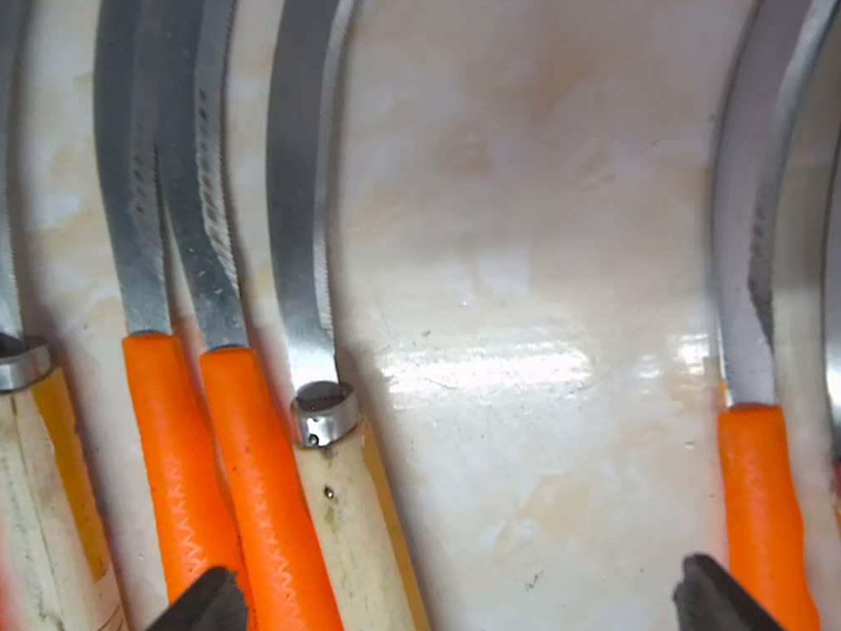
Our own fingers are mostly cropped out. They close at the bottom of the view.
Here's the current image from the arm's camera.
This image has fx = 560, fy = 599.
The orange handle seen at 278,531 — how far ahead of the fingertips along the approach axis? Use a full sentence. In the pointing direction, the distance still to close between the jaws and the orange handle seen at 278,531 is 5.0 centimeters.
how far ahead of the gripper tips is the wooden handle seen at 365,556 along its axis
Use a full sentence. Along the gripper's pointing direction, the wooden handle seen at 365,556 lies ahead of the fingertips by 4.0 centimeters.
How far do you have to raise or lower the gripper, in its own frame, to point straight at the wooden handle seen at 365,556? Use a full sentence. The gripper's vertical error to the wooden handle seen at 365,556, expressed in its own frame, is 4.0 centimeters down.
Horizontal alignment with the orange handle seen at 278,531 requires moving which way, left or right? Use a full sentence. The side of the gripper that the orange handle seen at 278,531 is on is the left.
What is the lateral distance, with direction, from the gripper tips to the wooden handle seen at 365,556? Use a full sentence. The horizontal offset in the image from the tool tip to the wooden handle seen at 365,556 is 2.6 centimeters left.
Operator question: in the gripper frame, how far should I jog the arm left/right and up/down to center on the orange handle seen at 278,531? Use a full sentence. Aligning the claw with the orange handle seen at 278,531 in the gripper frame takes 5.3 centimeters left and 4.3 centimeters down.
